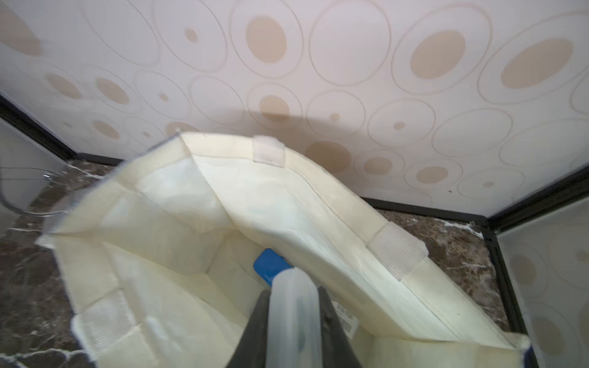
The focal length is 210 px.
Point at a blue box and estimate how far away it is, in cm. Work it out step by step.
Location: (271, 262)
Edge pixels: (260, 275), (280, 256)
Span in pixels = sqrt((280 - 260)^2 + (275 - 256)^2) = 28 px
Physical span: about 5.1 cm
Distance = focal length * physical span / span in pixels = 210 * 5.1 / 28 = 38.2 cm
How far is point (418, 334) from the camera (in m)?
0.215
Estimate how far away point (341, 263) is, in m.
0.291
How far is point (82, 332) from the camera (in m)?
0.159
